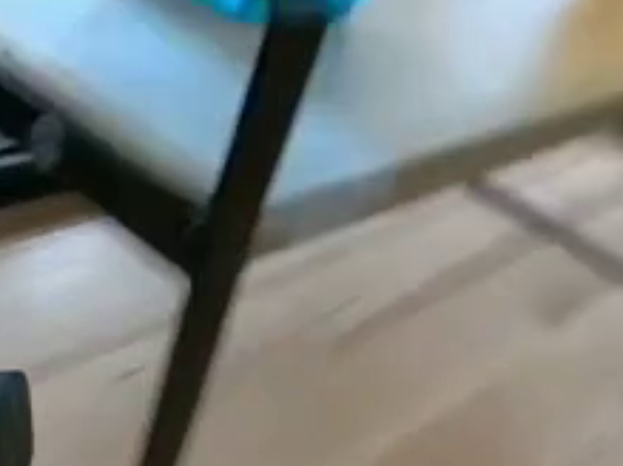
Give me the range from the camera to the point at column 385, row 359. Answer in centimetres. about 36.7 cm
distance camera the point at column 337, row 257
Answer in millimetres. about 426 mm
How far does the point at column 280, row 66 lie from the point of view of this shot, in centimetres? about 11.6 cm
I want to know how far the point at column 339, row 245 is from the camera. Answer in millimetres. about 435 mm
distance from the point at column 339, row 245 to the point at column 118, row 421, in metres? about 0.170 m
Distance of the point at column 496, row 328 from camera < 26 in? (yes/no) yes
